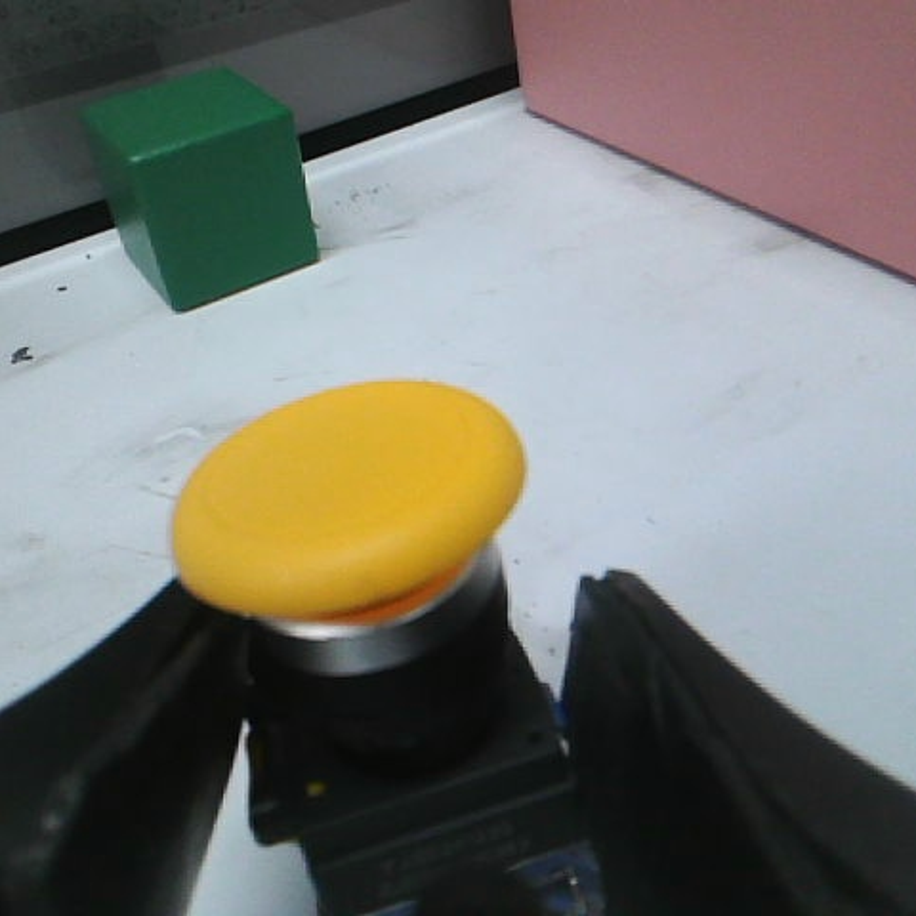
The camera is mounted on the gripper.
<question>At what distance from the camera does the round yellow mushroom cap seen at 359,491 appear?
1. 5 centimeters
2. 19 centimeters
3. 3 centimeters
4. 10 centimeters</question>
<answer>4</answer>
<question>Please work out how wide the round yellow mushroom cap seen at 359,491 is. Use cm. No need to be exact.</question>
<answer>4 centimeters</answer>
